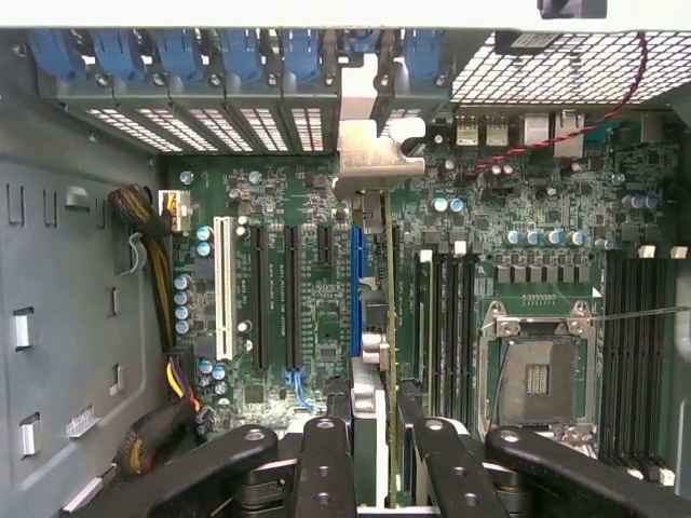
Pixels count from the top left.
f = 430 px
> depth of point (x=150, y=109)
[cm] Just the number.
16.6
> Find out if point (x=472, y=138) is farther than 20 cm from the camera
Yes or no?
Yes
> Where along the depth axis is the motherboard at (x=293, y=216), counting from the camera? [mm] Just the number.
262
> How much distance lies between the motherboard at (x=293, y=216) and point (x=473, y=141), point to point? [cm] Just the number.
11.5
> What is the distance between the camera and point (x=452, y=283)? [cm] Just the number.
26.4
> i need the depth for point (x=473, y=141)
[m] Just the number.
0.246
